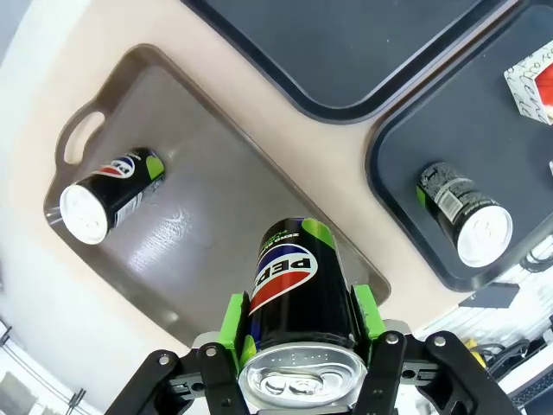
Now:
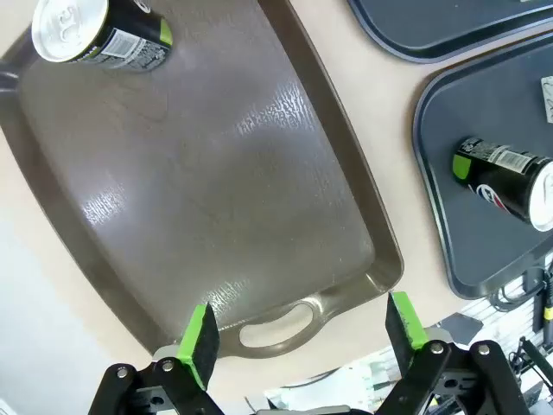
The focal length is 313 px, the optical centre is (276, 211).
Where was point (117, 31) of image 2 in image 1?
[118, 212]
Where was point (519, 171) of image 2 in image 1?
[451, 219]
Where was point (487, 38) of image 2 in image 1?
[429, 62]
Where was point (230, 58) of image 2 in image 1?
[208, 165]
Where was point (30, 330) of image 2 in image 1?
[130, 366]
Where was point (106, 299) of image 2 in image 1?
[180, 339]
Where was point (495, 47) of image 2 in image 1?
[441, 65]
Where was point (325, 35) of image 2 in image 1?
[273, 123]
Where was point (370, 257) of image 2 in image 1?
[365, 277]
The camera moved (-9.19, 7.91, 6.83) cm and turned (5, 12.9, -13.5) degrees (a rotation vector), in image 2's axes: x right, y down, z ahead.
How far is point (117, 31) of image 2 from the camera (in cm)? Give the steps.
Match in image 1: (118, 212)
Lens distortion: too large to triangulate
Estimated depth ≈ 13.3 cm
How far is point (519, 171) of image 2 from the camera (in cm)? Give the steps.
Match in image 1: (451, 219)
Lens distortion: too large to triangulate
Estimated depth ≈ 17.1 cm
